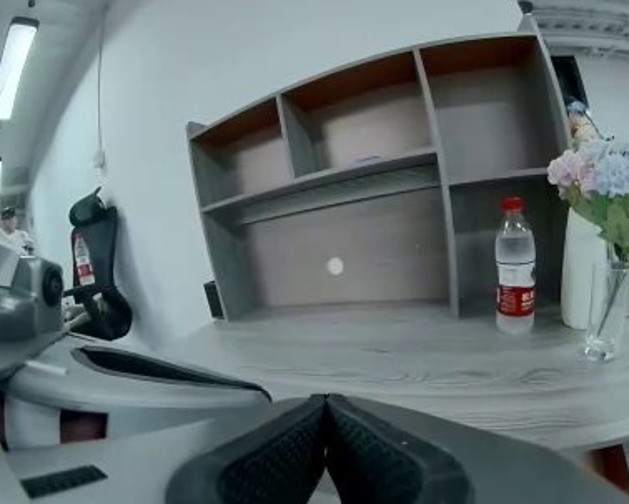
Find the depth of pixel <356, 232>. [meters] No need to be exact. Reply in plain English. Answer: Seen from the camera, pixel <356, 232> lies at a depth of 0.65 m.
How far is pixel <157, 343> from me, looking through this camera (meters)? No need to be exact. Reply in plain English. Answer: The depth of pixel <157, 343> is 1.26 m.
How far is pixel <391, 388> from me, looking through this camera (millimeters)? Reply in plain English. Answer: The z-distance from the camera to pixel <391, 388> is 301 mm.
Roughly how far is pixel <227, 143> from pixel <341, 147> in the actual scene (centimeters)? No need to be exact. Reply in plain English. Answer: The actual distance between pixel <227, 143> and pixel <341, 147> is close to 39 cm.
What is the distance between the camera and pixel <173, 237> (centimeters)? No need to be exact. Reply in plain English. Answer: From where the picture was taken, pixel <173, 237> is about 102 cm away.
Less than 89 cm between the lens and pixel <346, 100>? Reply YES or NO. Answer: YES
